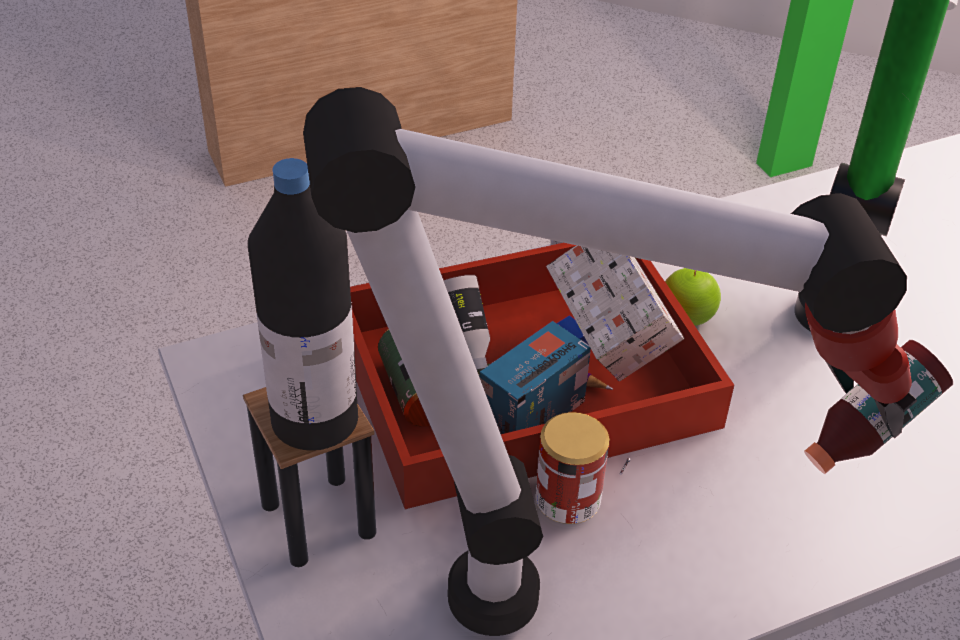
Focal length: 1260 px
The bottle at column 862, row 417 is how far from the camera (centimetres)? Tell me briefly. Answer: 120 centimeters, roughly.
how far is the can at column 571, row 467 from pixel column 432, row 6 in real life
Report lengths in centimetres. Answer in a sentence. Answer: It comes to 197 centimeters.
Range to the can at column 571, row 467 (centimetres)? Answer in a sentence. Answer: I'd say 133 centimeters.
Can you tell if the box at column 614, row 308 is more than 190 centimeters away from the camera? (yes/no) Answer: No.
